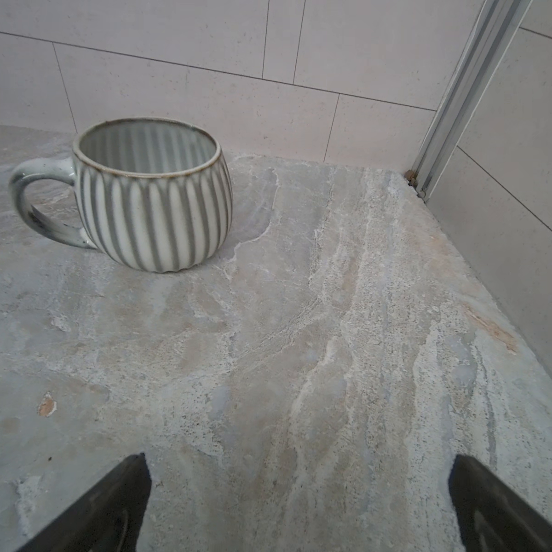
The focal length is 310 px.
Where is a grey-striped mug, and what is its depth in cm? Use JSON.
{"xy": [139, 182], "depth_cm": 17.4}
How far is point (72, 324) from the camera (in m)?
0.194
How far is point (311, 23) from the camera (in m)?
0.339
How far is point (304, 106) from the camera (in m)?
0.394
